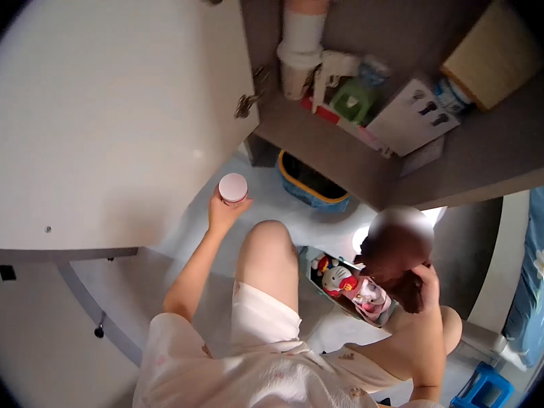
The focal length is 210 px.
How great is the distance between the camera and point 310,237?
2.397ft

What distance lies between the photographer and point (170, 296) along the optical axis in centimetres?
32.8

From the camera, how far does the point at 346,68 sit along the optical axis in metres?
0.303

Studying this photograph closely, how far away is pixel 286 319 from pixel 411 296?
27.8 cm

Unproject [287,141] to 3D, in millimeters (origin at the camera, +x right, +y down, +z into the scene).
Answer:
(35, -136, 440)

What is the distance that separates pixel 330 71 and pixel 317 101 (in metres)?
0.087

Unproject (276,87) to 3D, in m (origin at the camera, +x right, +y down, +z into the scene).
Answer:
(0.011, -0.269, 0.431)

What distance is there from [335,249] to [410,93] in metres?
0.596

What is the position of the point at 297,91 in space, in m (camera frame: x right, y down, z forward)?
(0.055, -0.239, 0.395)

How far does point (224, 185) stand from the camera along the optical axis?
1.315 feet

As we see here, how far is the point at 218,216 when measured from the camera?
430mm

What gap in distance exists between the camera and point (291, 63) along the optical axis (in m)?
0.308

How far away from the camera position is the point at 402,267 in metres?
0.255

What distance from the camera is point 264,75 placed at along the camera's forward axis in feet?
1.084

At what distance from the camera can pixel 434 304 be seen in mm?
222
